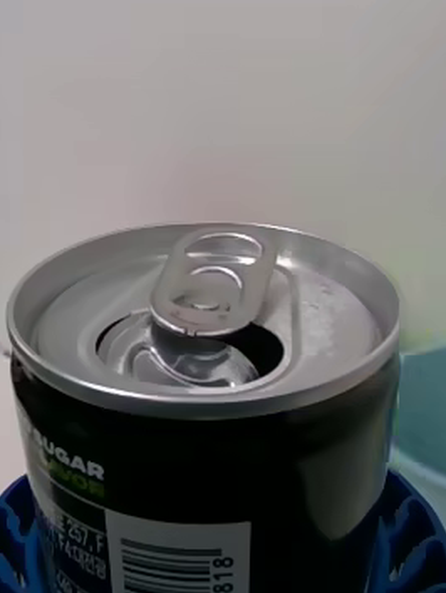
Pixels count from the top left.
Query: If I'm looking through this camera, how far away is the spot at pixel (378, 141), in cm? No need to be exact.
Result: It's roughly 48 cm from the lens.
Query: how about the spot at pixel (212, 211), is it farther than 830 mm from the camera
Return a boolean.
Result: false
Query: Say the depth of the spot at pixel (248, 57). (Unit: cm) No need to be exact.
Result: Roughly 54 cm from the viewpoint.
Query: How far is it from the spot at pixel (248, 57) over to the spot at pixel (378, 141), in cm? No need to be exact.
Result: 14 cm
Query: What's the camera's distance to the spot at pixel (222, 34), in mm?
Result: 551 mm.
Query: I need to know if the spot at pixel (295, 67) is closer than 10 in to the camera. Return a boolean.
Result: false
